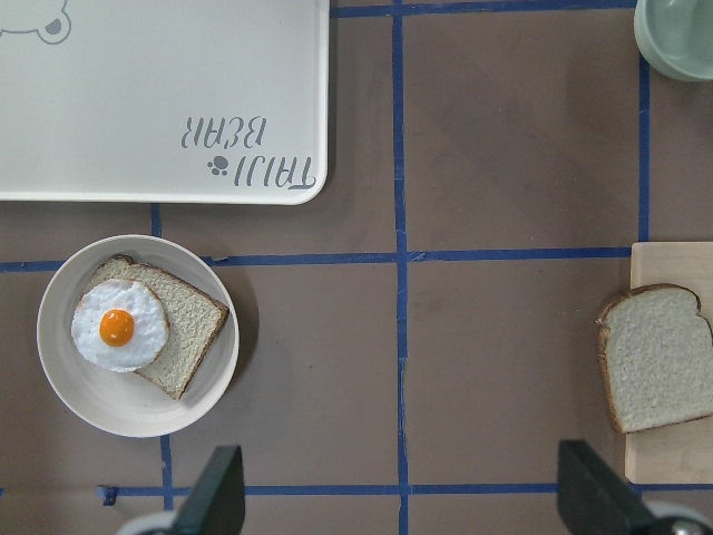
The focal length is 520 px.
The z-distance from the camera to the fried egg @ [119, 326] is 49.3 centimetres.
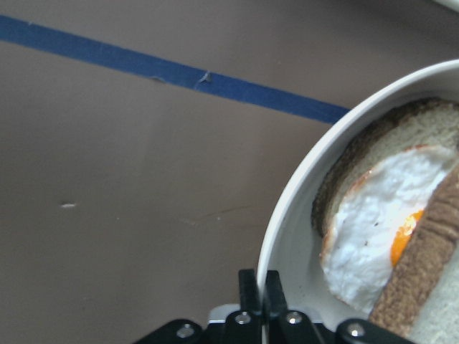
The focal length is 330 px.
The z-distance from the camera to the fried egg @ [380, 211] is 15.0 centimetres.
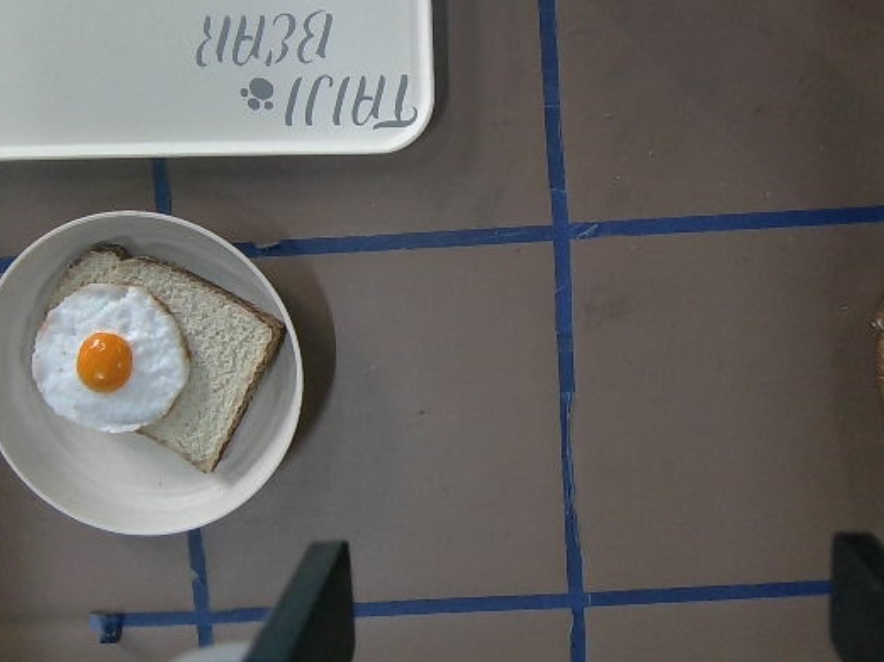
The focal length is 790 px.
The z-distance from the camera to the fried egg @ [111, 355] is 46.1 centimetres.
